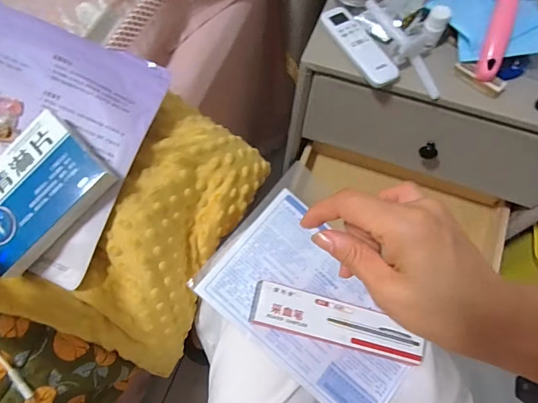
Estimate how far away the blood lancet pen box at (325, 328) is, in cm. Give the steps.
Endpoints: (253, 300), (424, 346)
Real span ≈ 16.3 cm
Span in pixels = √((424 - 253)² + (346 - 300)²) = 177 px
Focal length ≈ 380 px
Distance from the camera = focal length · real span / span in pixels = 380 · 16.3 / 177 = 35.0 cm
